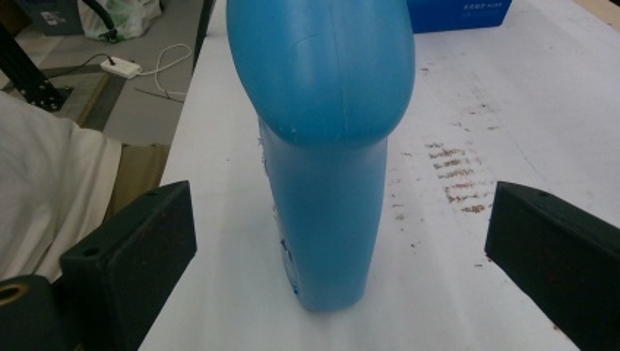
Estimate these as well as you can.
which is nearer, the point at (120, 25) or the point at (212, 307) The point at (212, 307).
At what distance from the camera does the point at (274, 302) appear? 194 mm.
If I'm looking through this camera, how far away is the point at (366, 68)? 75 mm.
Guess how far the point at (468, 125) is from the lens. 285 mm.
closer to camera: the point at (443, 119) or the point at (395, 87)? The point at (395, 87).
